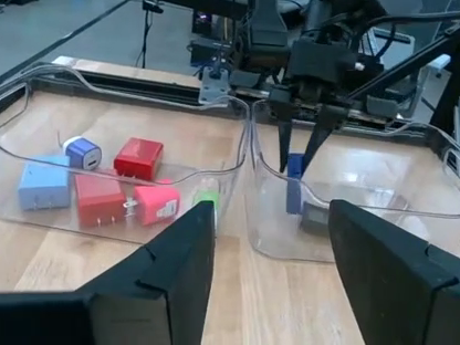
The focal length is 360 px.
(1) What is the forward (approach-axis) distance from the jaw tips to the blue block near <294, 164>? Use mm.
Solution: around 267 mm
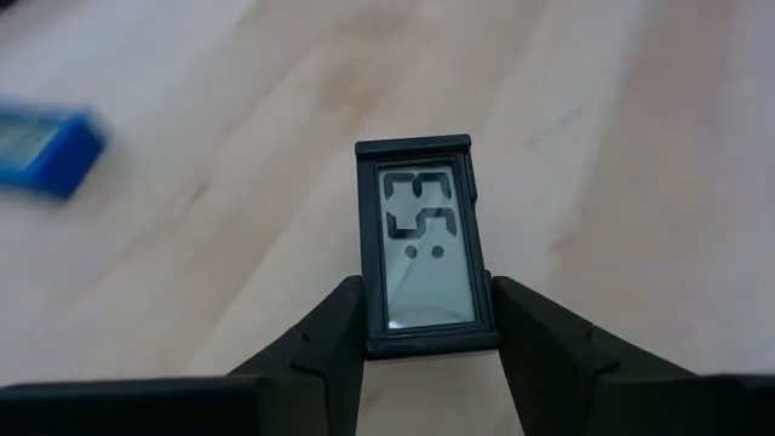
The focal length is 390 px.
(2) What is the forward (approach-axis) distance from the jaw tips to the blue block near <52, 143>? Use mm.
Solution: around 52 mm
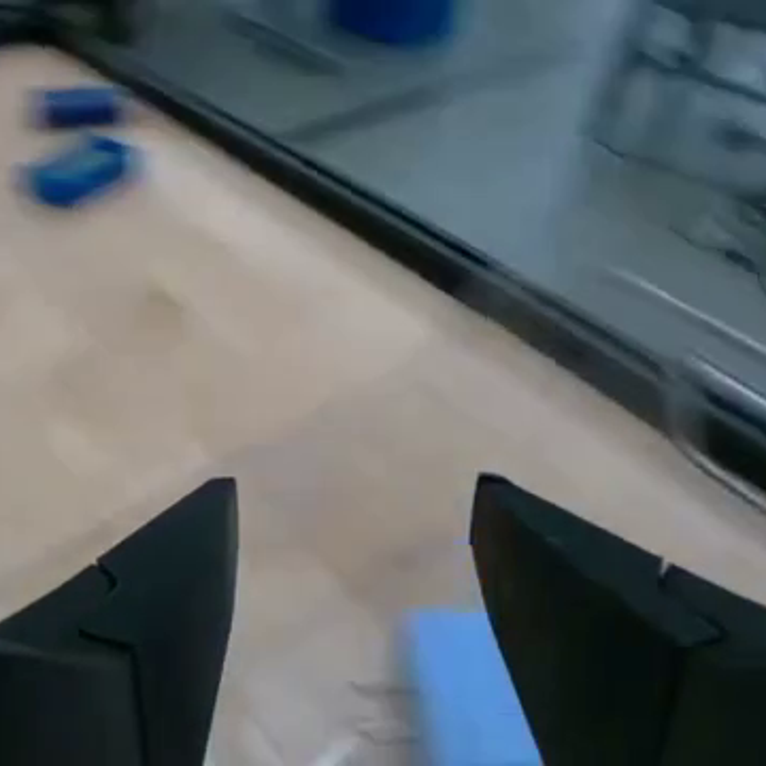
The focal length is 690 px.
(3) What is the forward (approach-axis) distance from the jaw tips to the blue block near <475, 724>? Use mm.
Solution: around 42 mm
